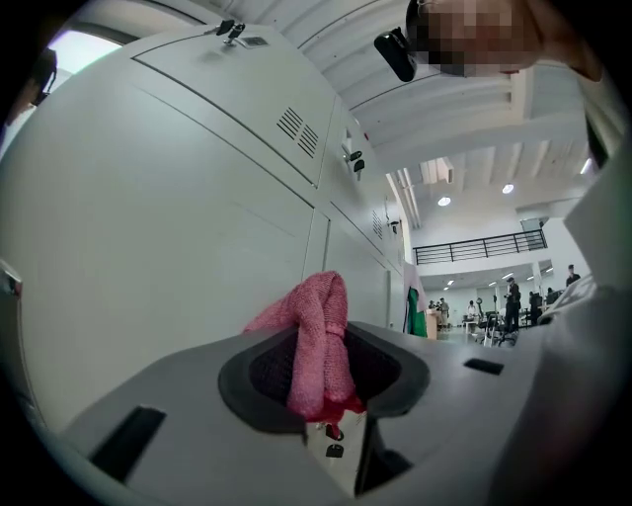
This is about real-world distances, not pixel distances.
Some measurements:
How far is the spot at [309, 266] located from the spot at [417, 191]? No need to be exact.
5891 millimeters.
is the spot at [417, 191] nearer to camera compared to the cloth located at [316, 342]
No.
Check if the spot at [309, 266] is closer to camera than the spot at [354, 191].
Yes.
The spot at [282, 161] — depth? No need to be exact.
145 millimeters.
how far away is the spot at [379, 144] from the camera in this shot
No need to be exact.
1384 millimeters.
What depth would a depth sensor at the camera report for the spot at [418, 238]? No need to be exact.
5798 millimeters.
